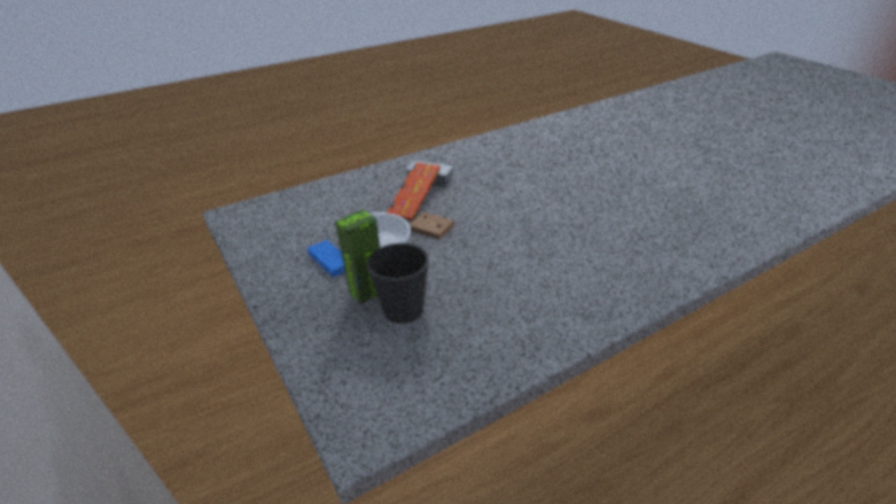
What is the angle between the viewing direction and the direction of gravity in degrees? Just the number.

54

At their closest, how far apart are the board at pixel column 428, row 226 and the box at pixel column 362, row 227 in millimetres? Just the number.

146

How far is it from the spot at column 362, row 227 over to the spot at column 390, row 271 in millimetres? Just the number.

81

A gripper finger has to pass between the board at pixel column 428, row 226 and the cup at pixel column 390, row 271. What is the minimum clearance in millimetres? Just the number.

154

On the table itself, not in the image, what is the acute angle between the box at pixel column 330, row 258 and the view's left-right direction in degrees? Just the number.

51

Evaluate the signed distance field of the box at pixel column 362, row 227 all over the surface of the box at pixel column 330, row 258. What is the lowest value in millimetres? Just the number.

50

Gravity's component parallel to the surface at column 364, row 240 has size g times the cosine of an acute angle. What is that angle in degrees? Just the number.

0

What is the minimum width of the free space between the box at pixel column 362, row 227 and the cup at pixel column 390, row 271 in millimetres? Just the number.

10

